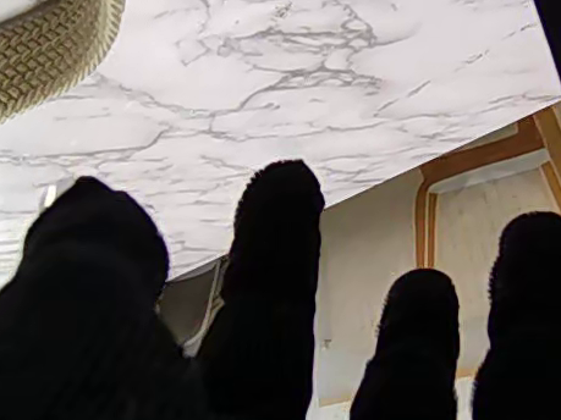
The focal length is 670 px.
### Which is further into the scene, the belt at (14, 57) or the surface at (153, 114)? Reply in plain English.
Of the pair the belt at (14, 57) and the surface at (153, 114), the one farther out is the surface at (153, 114).

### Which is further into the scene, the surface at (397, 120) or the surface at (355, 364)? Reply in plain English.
Of the pair the surface at (397, 120) and the surface at (355, 364), the one farther out is the surface at (355, 364).

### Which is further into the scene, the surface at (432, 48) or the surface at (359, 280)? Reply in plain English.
Of the pair the surface at (432, 48) and the surface at (359, 280), the one farther out is the surface at (359, 280).

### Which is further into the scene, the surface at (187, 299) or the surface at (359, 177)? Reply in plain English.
Of the pair the surface at (187, 299) and the surface at (359, 177), the one farther out is the surface at (187, 299).

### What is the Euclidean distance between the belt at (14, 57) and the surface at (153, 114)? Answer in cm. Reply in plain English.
The surface at (153, 114) lies at a distance from the belt at (14, 57) of about 10.1 centimeters.

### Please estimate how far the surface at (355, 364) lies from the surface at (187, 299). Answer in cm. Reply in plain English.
The direct distance between the surface at (355, 364) and the surface at (187, 299) works out to 40.2 centimeters.

